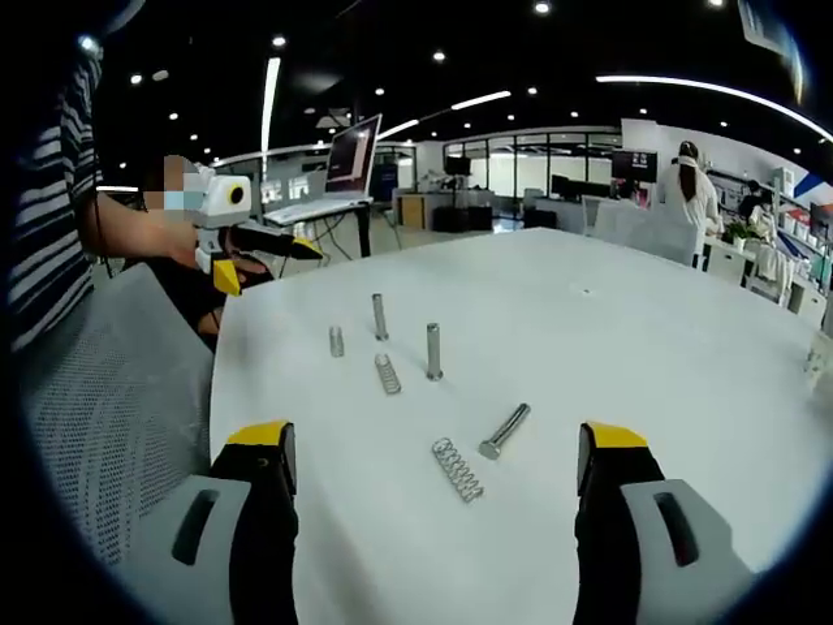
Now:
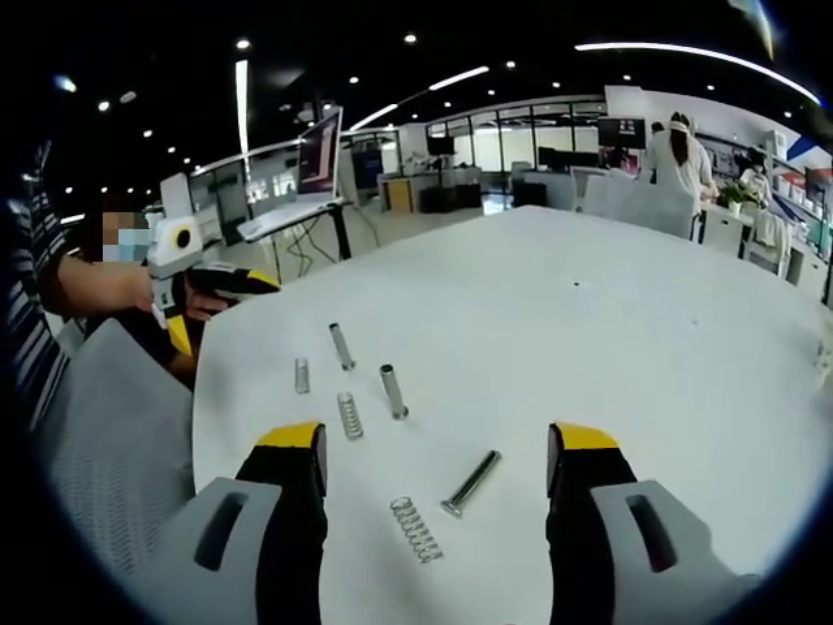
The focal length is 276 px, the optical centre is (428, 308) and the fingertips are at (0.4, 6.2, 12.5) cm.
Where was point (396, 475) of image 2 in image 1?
[433, 423]
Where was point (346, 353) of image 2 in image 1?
[383, 325]
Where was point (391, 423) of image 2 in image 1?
[426, 383]
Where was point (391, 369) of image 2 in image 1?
[436, 327]
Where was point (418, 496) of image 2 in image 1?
[456, 439]
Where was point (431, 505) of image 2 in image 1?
[469, 448]
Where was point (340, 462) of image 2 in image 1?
[377, 414]
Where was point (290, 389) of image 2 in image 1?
[325, 352]
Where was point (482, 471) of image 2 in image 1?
[516, 419]
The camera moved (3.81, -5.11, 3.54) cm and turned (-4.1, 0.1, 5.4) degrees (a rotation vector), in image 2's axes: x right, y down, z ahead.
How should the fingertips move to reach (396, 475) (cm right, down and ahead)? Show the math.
In image 1: (433, 423)
Lens distortion: too large to triangulate
Depth: about 18.3 cm
Right of the camera: about -2.4 cm
Down from the camera: about 12.9 cm
From the fingertips = (right, down, depth) - fingertips = (-2.4, 12.9, 18.3) - (0.4, 6.2, 12.5) = (-2.8, 6.7, 5.8) cm
Between the fingers? no
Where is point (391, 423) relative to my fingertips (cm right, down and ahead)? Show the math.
In image 1: (426, 383)
Lens distortion: too large to triangulate
Depth: about 23.1 cm
Right of the camera: about -3.3 cm
Down from the camera: about 10.4 cm
From the fingertips = (right, down, depth) - fingertips = (-3.3, 10.4, 23.1) - (0.4, 6.2, 12.5) = (-3.7, 4.2, 10.6) cm
Between the fingers? no
